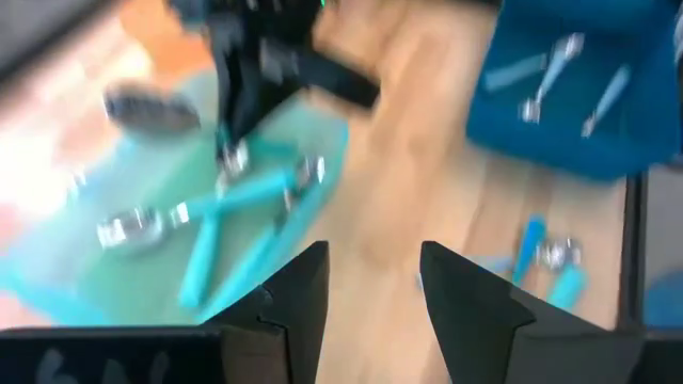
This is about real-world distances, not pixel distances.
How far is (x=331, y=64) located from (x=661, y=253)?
0.362m

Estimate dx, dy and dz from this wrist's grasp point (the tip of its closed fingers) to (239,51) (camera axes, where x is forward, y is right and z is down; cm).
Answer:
(13.7, -8.5, -12.2)

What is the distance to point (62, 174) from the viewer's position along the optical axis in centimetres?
37.5

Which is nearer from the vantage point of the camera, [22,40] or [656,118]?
[656,118]

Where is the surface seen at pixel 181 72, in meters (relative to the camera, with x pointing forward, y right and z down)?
(0.450, -0.213, -0.163)

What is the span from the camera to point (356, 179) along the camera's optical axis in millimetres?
371

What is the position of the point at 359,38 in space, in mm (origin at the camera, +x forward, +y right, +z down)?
(479, 20, -218)

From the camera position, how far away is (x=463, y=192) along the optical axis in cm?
36.4

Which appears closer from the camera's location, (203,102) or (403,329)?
(403,329)

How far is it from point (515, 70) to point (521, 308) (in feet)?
1.510

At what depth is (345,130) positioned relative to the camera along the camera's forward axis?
40.2 cm

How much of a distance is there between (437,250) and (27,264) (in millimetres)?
405

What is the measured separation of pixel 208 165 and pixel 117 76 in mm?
202

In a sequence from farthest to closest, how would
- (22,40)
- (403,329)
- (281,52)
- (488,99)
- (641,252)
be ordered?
(22,40), (488,99), (641,252), (403,329), (281,52)

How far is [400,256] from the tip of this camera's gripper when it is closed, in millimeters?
229

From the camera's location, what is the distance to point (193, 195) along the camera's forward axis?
0.362 metres

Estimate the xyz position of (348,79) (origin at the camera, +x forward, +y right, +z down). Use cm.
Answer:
(21.2, 0.2, -7.1)

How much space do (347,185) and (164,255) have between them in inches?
7.57

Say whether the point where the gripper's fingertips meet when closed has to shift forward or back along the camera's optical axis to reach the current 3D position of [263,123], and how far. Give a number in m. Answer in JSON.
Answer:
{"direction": "forward", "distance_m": 0.168}

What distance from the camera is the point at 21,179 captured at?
0.372 meters

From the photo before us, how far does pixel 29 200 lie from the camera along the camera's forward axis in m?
0.360

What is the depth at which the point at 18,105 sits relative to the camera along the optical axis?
0.422 meters

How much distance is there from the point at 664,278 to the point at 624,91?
241 mm

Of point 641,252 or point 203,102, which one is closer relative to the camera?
point 641,252

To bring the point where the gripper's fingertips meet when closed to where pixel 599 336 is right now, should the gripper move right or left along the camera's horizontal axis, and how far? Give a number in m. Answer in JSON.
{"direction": "right", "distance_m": 0.021}

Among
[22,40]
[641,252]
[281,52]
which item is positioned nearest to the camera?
[281,52]

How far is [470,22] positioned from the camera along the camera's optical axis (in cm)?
49.6
